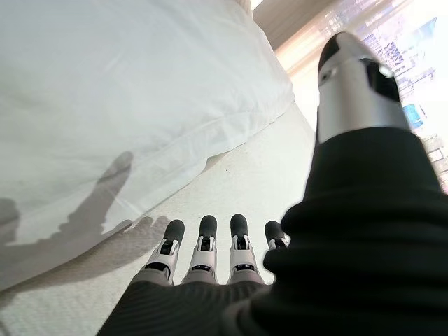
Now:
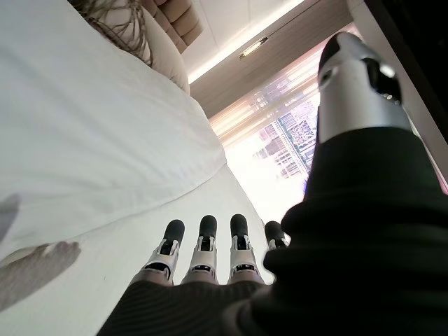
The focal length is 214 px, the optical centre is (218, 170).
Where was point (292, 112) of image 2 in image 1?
[375, 32]
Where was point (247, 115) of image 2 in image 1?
[317, 44]
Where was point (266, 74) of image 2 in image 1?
out of view
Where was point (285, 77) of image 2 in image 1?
out of view
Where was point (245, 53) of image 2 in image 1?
out of view
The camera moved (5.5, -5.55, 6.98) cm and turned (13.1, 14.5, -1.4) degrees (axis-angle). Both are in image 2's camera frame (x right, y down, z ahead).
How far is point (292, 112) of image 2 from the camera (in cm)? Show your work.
Same point in image 1: (375, 32)
Lens distortion: small
Corrected for the turn = (375, 32) rotated by (-13.1, -14.5, 1.4) degrees = (295, 108)
Parallax in y = 108 - 112 = -4 px, too small to triangulate
Estimated depth ≈ 225.8 cm
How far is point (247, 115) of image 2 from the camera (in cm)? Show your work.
Same point in image 1: (317, 44)
Lens distortion: small
Corrected for the turn = (317, 44) rotated by (-13.1, -14.5, 1.4) degrees = (253, 111)
Parallax in x = 253 - 247 = 6 px, too small to triangulate
Estimated depth ≈ 229.2 cm
